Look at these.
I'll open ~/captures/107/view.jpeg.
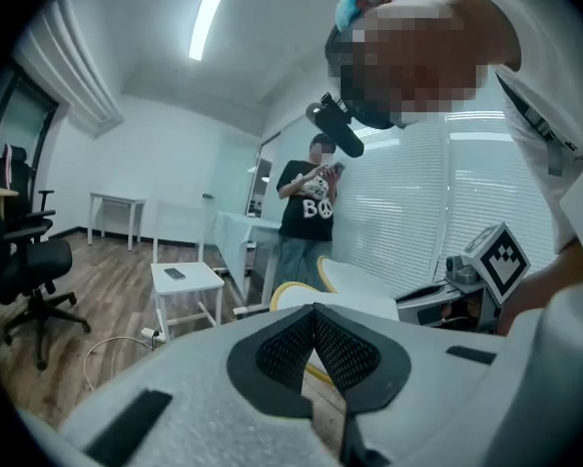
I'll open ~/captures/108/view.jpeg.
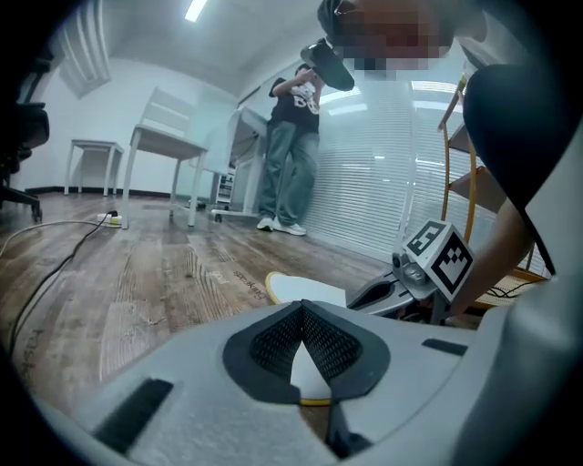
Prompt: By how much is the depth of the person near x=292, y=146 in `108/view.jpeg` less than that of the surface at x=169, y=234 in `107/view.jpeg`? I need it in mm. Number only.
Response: 1452

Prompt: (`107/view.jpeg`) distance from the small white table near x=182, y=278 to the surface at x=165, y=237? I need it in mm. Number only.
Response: 2231

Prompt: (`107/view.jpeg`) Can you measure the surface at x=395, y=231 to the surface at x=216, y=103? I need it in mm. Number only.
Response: 3602

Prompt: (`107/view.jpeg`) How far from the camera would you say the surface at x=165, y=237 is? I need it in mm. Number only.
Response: 2307

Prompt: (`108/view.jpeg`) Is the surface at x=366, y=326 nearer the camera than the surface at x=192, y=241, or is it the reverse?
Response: surface at x=366, y=326

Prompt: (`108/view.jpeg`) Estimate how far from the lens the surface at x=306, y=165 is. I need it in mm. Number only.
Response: 872

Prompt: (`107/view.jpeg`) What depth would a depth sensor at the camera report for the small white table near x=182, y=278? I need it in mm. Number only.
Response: 767

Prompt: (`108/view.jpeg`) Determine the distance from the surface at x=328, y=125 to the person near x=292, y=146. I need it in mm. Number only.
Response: 386

